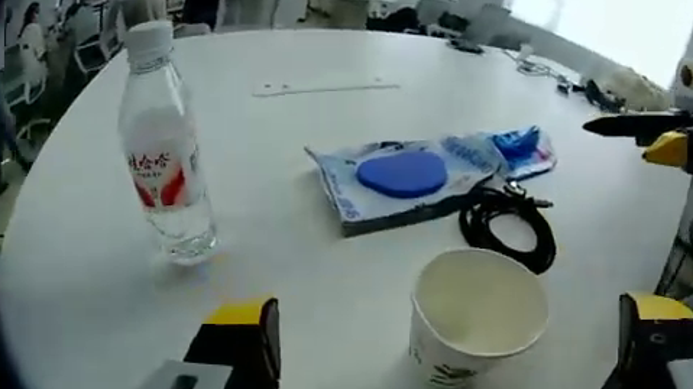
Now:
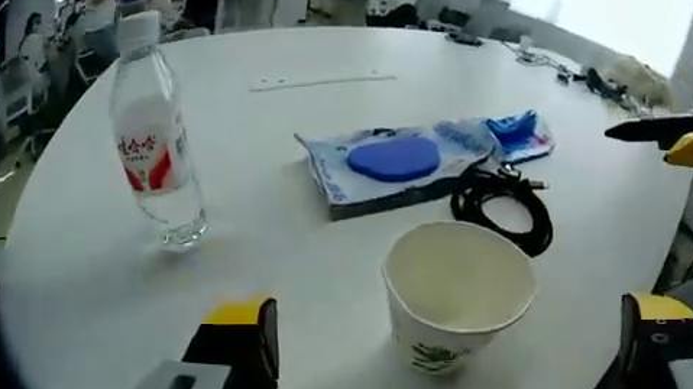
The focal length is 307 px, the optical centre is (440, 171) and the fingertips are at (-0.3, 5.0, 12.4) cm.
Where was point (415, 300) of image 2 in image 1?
[440, 325]
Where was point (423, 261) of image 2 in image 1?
[446, 288]
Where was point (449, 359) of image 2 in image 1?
[466, 376]
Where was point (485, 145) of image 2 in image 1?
[491, 162]
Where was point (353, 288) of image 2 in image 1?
[366, 304]
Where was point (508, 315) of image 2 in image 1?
[524, 341]
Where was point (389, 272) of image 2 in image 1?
[418, 300]
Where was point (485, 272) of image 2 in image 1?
[501, 299]
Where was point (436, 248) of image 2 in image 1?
[457, 276]
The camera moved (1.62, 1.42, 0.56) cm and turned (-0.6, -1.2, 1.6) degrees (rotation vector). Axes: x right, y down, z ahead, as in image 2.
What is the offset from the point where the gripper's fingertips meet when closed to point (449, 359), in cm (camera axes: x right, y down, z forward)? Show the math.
Match in image 1: (466, 376)
Lens distortion: too large to triangulate
Estimated depth ≈ 13.9 cm
Right of the camera ≈ 0.5 cm
Down from the camera ≈ 9.8 cm
Offset = (right, down, depth) - fingertips = (0.5, 9.8, 13.9) - (-0.3, 5.0, 12.4) = (0.8, 4.8, 1.5) cm
Between the fingers? no
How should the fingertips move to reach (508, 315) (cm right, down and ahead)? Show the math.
Match in image 1: (524, 341)
Lens distortion: too large to triangulate
Estimated depth ≈ 14.5 cm
Right of the camera ≈ 3.6 cm
Down from the camera ≈ 7.5 cm
Offset = (right, down, depth) - fingertips = (3.6, 7.5, 14.5) - (-0.3, 5.0, 12.4) = (3.9, 2.5, 2.1) cm
Between the fingers? no
